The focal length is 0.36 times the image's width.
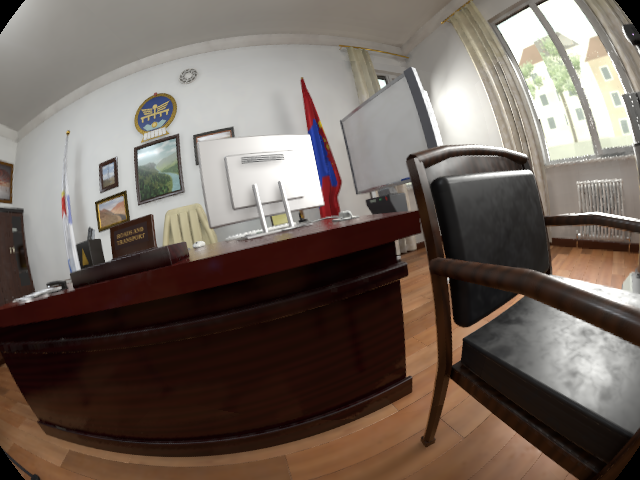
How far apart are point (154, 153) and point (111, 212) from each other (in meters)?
0.928

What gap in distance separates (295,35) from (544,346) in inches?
157.87

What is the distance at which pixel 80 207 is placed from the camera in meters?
1.833

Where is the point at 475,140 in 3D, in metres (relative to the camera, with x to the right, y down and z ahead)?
(2.205, -1.411, 2.517)

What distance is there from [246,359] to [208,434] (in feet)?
1.341

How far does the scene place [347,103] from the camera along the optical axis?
2.844m

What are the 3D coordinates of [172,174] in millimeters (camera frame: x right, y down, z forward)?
(-1740, -773, 2243)

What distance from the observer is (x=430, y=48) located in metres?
2.508

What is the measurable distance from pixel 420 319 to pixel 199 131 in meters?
2.983

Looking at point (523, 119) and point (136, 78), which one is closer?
point (523, 119)

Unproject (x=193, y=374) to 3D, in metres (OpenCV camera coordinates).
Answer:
(-0.389, 0.413, 0.545)

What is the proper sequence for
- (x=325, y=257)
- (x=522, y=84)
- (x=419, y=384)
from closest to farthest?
(x=325, y=257) → (x=419, y=384) → (x=522, y=84)

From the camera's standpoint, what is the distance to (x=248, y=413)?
0.599 meters

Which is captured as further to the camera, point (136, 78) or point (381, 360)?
point (136, 78)

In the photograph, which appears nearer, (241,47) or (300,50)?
(241,47)

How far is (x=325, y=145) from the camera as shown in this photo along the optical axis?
7.968ft

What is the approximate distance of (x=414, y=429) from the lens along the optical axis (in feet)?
1.908

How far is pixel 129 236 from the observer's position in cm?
53.1

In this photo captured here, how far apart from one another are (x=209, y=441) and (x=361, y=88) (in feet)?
12.454

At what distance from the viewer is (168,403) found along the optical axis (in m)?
0.515

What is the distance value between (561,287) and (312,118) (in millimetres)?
2675

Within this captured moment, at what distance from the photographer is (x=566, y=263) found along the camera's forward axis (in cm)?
123.8

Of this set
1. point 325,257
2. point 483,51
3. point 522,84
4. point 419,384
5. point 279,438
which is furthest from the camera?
point 483,51
